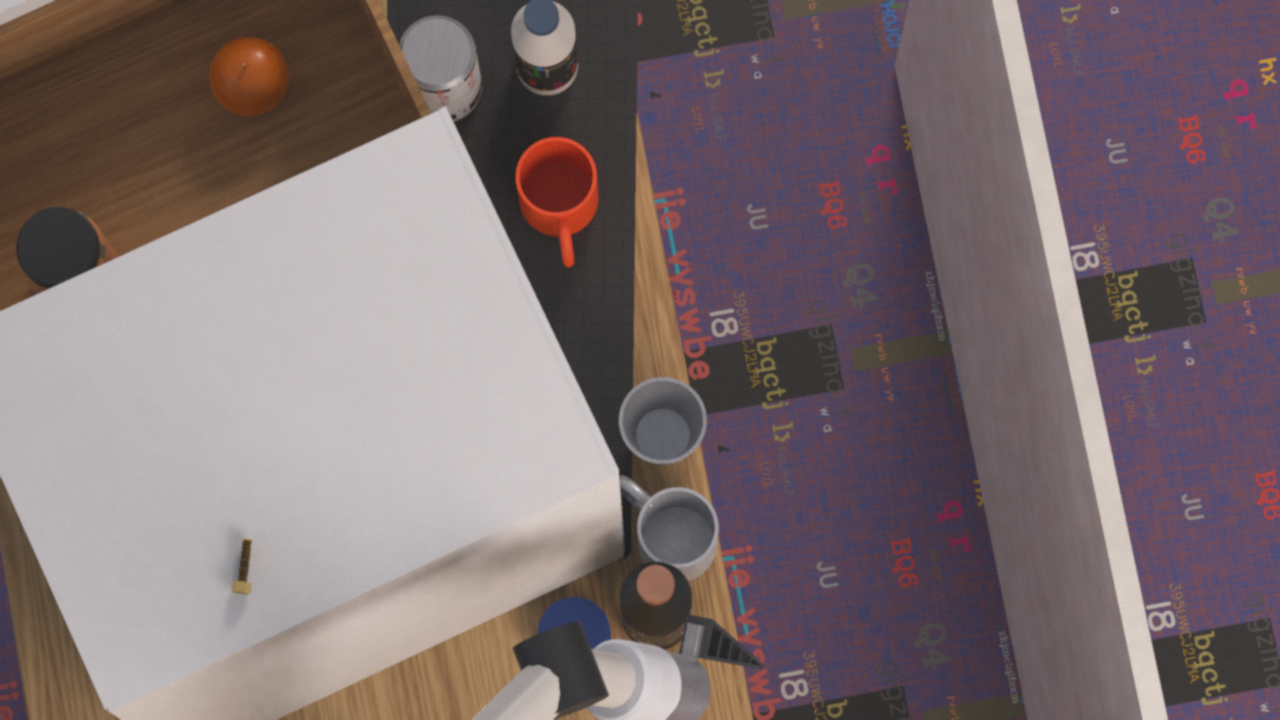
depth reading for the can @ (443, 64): 3.27 m.
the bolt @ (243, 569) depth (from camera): 2.84 m.
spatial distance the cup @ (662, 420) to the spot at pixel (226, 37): 0.54 m.
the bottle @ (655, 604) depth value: 3.09 m.
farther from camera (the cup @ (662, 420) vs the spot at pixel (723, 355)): The spot at pixel (723, 355).
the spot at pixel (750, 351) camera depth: 4.07 m.
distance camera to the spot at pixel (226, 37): 3.07 m.
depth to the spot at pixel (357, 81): 3.07 m.
